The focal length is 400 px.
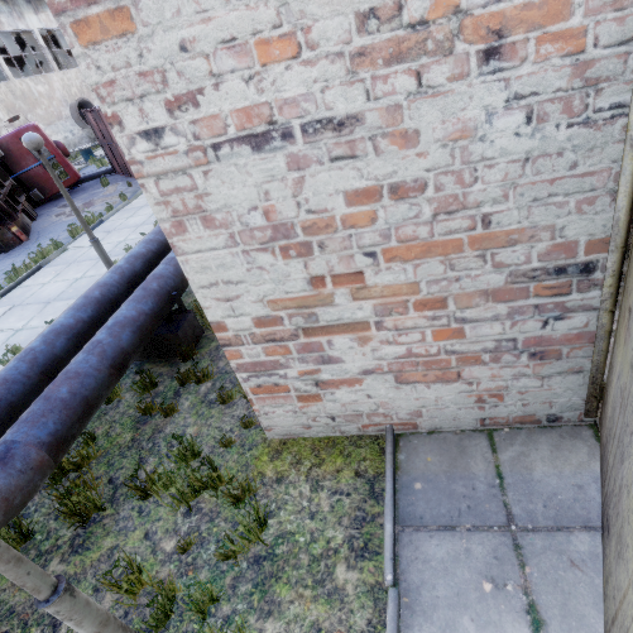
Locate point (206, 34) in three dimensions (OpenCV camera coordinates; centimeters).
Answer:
(-68, -175, 240)

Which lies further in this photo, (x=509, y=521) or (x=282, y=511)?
(x=282, y=511)

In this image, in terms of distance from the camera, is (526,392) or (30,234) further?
(30,234)

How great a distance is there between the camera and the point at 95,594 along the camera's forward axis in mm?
4137

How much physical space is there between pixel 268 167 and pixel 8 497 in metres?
3.69

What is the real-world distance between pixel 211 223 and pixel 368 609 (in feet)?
10.9

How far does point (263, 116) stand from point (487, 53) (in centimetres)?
145

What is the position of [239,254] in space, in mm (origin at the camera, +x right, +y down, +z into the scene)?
(-634, -534, 3392)

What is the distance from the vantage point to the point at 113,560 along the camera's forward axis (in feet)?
14.3

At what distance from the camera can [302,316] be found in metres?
3.71

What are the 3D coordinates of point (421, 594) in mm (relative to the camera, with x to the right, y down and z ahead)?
(847, 2186, 3369)

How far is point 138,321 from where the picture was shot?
18.5 feet

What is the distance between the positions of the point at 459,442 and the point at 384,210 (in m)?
2.67

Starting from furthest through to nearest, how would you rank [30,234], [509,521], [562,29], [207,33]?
[30,234] > [509,521] > [207,33] > [562,29]

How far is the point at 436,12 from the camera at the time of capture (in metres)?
2.13

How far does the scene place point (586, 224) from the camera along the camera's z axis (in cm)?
276

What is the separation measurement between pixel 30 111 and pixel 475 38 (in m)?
32.7

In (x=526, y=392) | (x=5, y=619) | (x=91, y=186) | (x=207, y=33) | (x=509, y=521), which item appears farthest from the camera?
(x=91, y=186)

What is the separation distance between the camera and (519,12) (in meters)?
2.06

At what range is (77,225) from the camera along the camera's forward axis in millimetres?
13651

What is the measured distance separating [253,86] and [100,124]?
19421 mm

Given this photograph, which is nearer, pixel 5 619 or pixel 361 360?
pixel 361 360

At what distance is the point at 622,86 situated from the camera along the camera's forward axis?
2201mm
